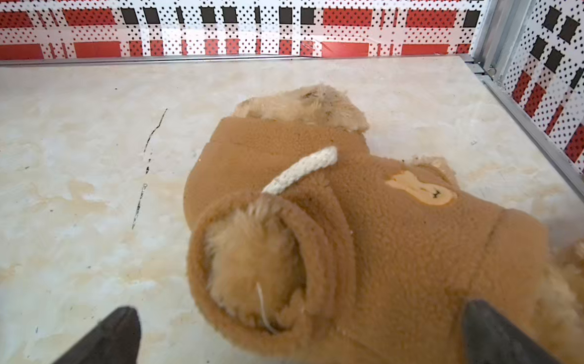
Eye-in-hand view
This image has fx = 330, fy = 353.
Q1. I need to know if the point at (395, 31) is closer than 1 m to the camera. Yes or no?
A1. yes

Q2. The point at (181, 82): how much farther than the point at (348, 183)?
A2. approx. 0.255 m

Q3. how far away is the point at (83, 221) from the camera in this shot
A3. approx. 0.265 m

Q4. Estimate how far from the lens the point at (438, 78) is.
A4. approx. 0.414 m

Q5. How far away does the point at (96, 218) sit from the point where this was shot?
A5. approx. 0.267 m

